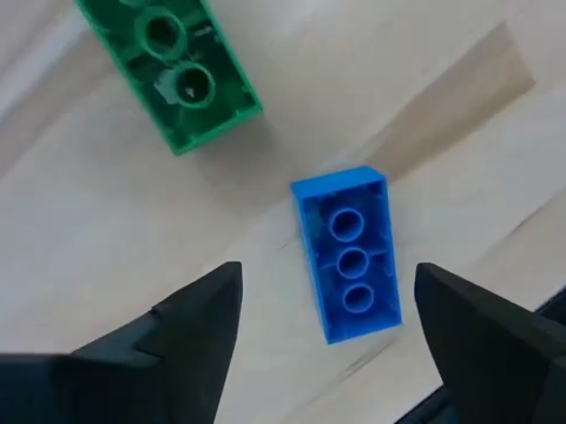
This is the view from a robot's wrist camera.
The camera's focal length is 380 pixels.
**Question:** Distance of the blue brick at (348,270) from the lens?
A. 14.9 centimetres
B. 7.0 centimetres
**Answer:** A.

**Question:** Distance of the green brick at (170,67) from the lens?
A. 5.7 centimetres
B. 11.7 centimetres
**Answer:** B.

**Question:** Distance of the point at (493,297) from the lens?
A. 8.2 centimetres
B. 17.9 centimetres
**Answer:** A.

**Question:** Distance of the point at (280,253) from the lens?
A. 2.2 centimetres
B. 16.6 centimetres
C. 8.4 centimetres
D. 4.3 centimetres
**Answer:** B.

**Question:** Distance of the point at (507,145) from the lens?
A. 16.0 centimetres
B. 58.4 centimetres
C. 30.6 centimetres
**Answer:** A.

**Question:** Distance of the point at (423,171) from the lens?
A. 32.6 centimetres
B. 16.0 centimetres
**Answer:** B.

